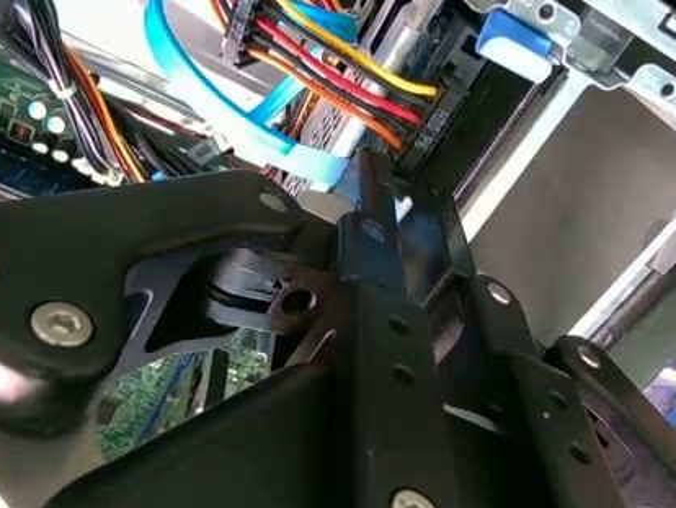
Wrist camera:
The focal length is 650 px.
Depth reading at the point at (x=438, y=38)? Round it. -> From the viewpoint of this photo, the point at (x=438, y=38) is 6 inches away.
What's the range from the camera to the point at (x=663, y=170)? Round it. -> From the viewpoint of this photo, the point at (x=663, y=170) is 7 inches away.
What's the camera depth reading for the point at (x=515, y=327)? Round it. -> The distance from the camera to the point at (x=515, y=327) is 5 inches.
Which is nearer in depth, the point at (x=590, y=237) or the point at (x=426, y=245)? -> Weighing the point at (x=590, y=237) against the point at (x=426, y=245) for camera distance, the nearer is the point at (x=426, y=245).
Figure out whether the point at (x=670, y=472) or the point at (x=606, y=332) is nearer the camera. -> Measured from the camera, the closer of the point at (x=606, y=332) and the point at (x=670, y=472) is the point at (x=670, y=472).
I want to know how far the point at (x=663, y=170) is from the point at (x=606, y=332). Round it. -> The direct distance between the point at (x=663, y=170) and the point at (x=606, y=332) works out to 2 inches.
